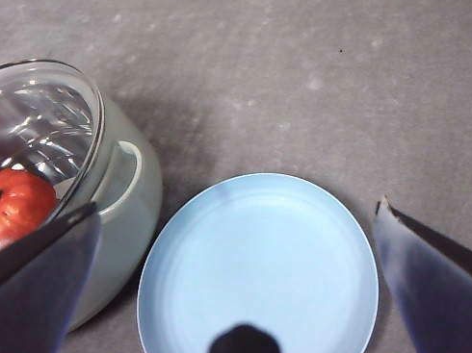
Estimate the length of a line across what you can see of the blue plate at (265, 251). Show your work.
Actual size ≈ 19.5 cm
Opposite edges: (144, 267), (375, 267)
Size in the image = 375 - 144 = 231 px
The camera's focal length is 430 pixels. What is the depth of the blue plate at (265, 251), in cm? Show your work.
Depth = focal length · actual size / size in the image = 430 · 19.5 / 231 = 36.3 cm
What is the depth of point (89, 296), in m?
0.35
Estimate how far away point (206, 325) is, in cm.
36.1
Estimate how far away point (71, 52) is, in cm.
66.1
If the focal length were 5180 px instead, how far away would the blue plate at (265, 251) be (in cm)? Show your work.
Depth = focal length · actual size / size in the image = 5180 · 19.5 / 231 = 437.3 cm
